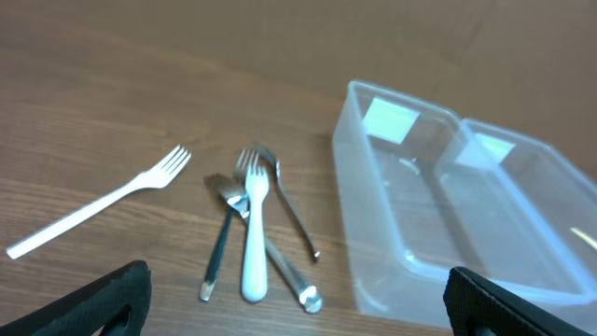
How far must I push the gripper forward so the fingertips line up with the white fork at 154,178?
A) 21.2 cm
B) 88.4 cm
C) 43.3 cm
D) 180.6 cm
A
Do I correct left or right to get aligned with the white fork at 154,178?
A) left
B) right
A
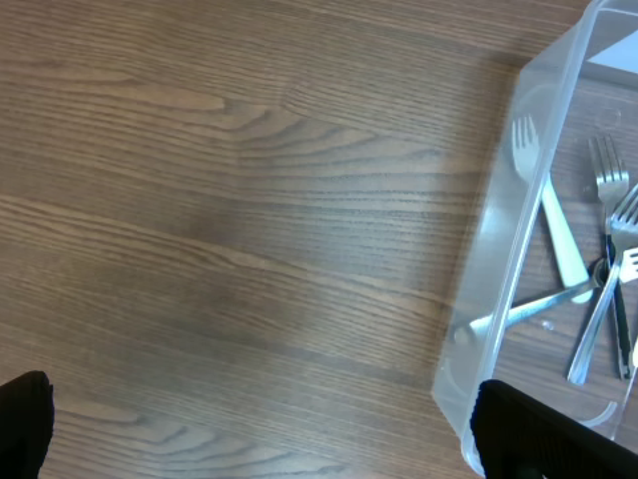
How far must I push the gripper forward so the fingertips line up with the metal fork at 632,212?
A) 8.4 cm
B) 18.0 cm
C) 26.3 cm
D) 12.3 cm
C
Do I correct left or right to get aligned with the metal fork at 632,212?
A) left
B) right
B
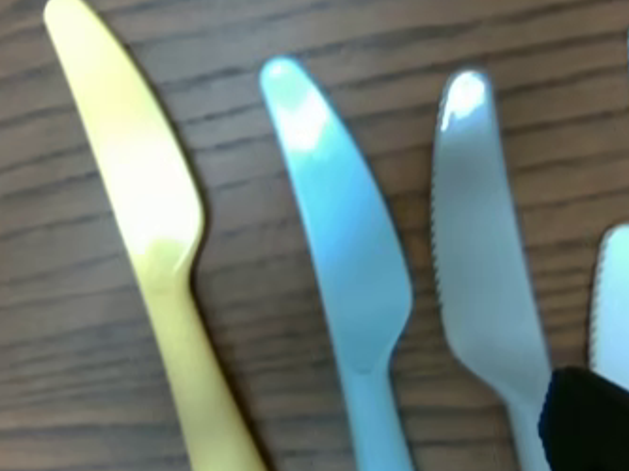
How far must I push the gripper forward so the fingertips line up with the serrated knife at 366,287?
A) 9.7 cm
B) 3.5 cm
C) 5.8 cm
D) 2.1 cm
C
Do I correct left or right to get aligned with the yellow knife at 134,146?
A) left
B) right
A
